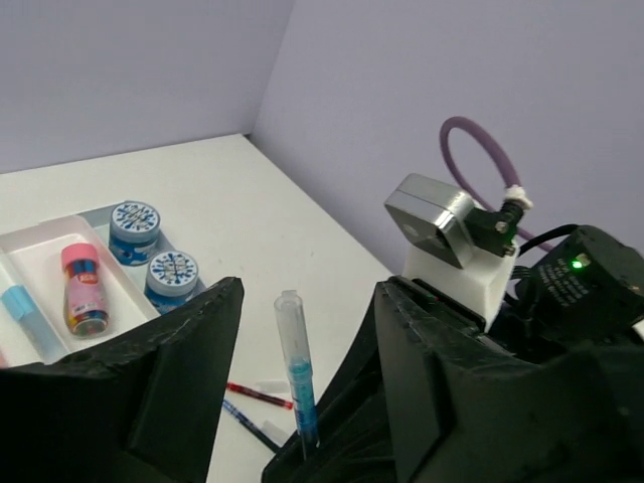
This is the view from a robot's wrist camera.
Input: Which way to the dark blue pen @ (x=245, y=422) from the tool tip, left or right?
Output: left
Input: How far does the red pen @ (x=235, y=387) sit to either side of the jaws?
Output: 10.5 cm to the left
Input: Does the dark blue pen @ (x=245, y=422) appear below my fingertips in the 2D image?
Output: yes
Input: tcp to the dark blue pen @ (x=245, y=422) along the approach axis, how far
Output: 5.6 cm
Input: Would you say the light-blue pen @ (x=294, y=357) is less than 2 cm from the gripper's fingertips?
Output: no
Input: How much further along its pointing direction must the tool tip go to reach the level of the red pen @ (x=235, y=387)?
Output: 9.6 cm
